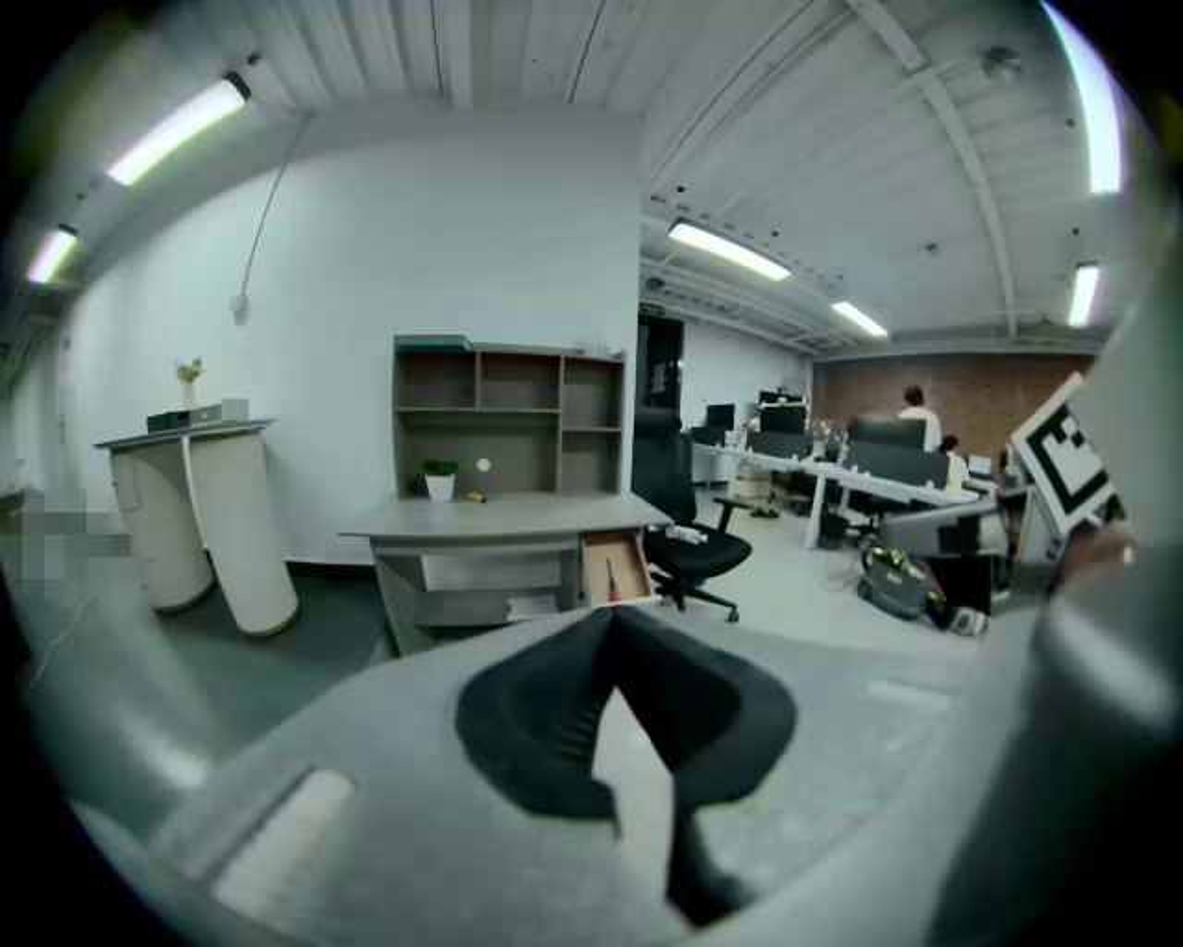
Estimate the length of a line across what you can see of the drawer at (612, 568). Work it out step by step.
Physical size ~ 20.5 cm
Edges: (582, 570), (645, 566)
Apparent size = sqrt((645 - 582)**2 + (570 - 566)**2) = 63 px
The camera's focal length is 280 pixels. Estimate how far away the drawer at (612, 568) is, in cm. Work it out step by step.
Distance from the camera = focal length * physical size / apparent size = 280 * 20.5 / 63 = 91.1 cm
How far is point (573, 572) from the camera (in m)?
0.892
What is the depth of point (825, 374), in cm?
420.8
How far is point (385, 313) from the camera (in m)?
0.869
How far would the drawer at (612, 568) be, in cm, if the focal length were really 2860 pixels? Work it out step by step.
Distance from the camera = focal length * physical size / apparent size = 2860 * 20.5 / 63 = 930.6 cm
